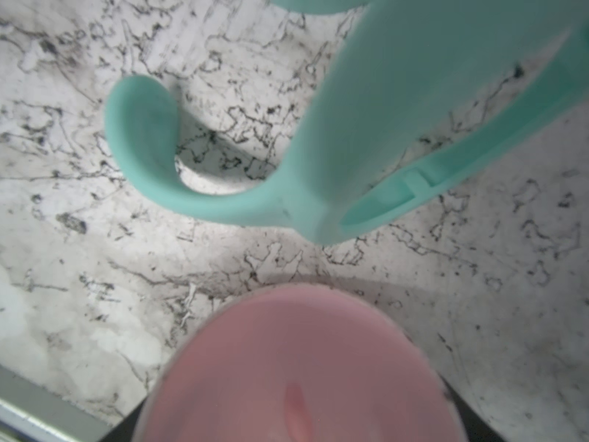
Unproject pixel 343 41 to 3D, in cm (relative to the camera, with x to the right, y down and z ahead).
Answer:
(1.5, -5.3, 7.6)

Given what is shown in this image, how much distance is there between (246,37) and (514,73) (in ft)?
0.281

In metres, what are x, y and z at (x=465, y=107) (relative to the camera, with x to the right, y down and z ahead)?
(0.056, -0.035, 0.078)

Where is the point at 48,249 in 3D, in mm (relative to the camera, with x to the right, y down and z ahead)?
(-92, 10, 96)

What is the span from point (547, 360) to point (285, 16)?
0.497 ft

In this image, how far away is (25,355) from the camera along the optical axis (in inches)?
4.20

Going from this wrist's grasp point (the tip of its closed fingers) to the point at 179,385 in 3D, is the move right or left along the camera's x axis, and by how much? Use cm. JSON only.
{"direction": "left", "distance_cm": 3.8}

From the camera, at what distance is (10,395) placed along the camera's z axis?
111 mm

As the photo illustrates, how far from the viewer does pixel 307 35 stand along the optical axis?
7.6 centimetres

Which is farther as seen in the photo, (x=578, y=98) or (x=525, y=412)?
(x=525, y=412)

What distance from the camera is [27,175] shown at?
90 millimetres

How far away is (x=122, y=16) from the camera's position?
7.8cm

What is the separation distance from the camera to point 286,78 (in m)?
0.079

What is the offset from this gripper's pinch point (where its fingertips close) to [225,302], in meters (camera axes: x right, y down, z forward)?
(-0.030, -0.019, 0.000)

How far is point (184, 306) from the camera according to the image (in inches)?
3.85

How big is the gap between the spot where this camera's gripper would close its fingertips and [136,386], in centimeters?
7.2

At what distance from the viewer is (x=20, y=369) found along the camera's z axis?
0.108 metres

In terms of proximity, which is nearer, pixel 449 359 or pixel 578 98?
pixel 578 98

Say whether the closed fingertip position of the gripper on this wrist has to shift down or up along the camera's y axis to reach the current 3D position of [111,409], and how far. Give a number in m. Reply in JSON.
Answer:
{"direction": "down", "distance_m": 0.027}

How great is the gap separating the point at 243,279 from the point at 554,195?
0.113m

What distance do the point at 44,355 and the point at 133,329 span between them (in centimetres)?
4.0

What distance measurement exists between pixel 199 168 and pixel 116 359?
8.2cm

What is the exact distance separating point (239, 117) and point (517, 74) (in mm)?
90

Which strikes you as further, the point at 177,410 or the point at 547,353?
the point at 547,353

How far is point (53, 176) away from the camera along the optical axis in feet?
0.294
